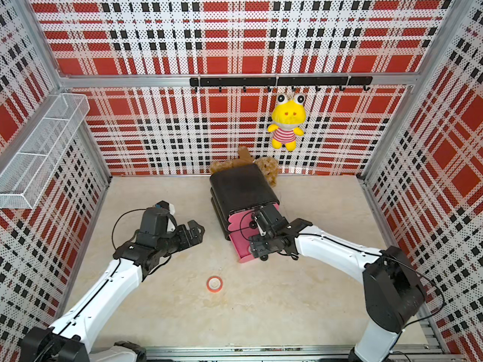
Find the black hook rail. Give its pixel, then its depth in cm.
(341, 81), 90.8 cm
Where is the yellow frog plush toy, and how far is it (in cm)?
(288, 114), 93.5 cm
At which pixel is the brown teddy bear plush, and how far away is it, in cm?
(269, 166), 115.4 cm
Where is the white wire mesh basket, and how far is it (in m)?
(20, 185), 0.697 m
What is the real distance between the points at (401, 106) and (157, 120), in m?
0.903
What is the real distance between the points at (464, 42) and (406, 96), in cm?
21.2
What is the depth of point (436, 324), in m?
0.879
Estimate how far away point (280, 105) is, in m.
0.934
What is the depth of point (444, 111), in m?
0.840
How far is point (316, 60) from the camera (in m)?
0.886
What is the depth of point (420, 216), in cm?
94.9
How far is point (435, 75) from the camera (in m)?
0.880
